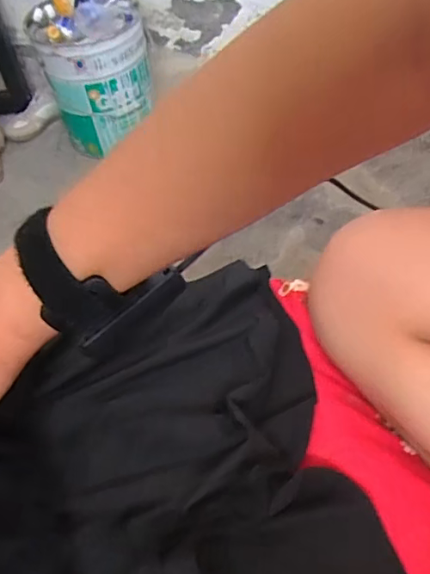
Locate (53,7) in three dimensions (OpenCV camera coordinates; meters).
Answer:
(-0.390, -0.673, 1.311)

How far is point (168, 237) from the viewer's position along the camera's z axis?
0.228m

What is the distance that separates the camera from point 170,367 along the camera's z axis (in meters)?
0.423

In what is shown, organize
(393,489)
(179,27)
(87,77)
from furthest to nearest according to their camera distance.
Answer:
(179,27) → (87,77) → (393,489)

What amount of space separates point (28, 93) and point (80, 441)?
1.478 metres

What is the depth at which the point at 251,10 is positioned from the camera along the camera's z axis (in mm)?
1582

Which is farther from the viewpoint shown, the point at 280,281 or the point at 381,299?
the point at 280,281

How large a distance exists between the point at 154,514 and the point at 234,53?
28.9 centimetres

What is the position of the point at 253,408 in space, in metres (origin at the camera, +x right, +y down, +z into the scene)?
(0.029, 0.093, 0.389)

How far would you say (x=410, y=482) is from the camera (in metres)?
0.370

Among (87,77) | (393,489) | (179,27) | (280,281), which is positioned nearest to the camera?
(393,489)

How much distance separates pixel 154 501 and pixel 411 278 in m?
0.243

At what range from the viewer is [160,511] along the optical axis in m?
0.348

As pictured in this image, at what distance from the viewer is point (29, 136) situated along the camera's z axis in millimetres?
1573

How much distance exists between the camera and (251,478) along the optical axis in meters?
0.356

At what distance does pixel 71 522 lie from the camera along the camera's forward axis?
0.348 metres

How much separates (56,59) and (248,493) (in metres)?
1.223

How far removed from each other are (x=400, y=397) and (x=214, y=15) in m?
1.468

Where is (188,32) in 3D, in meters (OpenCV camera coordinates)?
(-0.076, -0.747, 1.581)

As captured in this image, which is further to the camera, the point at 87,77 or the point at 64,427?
the point at 87,77

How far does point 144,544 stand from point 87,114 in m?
1.252

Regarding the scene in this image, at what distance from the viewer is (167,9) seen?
5.063 feet

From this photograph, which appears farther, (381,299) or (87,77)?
(87,77)
